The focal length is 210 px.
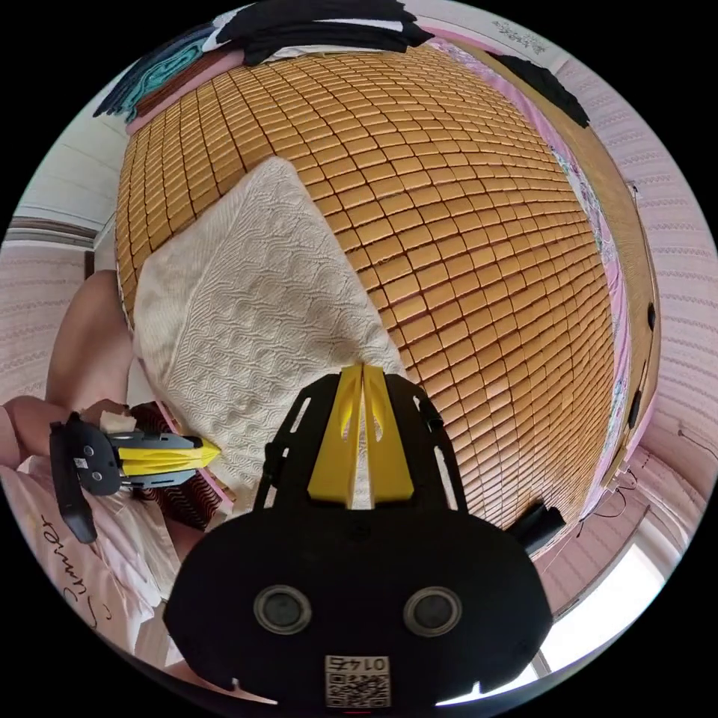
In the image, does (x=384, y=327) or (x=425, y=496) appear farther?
(x=384, y=327)

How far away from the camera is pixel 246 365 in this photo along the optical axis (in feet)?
0.583

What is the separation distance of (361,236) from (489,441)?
28.0 centimetres

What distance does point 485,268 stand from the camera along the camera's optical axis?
189mm

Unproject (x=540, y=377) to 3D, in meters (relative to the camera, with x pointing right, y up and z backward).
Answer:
(0.252, -0.016, -0.228)

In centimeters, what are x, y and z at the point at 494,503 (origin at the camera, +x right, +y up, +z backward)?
(22.3, -22.9, -25.9)

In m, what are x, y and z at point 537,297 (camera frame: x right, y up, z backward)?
(0.228, 0.088, -0.203)

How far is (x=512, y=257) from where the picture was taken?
0.188 metres

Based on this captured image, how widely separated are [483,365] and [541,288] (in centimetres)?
14.1

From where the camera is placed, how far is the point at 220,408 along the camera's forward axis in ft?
0.605

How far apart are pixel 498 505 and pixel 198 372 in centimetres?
46.9

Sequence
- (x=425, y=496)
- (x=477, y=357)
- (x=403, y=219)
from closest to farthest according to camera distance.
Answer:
1. (x=425, y=496)
2. (x=403, y=219)
3. (x=477, y=357)

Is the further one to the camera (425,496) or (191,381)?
(191,381)

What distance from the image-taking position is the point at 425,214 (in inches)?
6.68

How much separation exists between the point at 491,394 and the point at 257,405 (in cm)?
25.9

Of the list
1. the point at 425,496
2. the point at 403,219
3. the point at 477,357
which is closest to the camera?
the point at 425,496

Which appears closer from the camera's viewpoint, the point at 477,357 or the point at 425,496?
the point at 425,496

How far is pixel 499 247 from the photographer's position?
183 mm

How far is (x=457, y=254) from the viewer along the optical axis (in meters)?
0.184

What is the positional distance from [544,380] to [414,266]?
0.244 m

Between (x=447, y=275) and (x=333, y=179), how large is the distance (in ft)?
0.477

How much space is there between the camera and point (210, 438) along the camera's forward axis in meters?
0.191

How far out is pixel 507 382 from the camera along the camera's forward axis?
0.220 meters
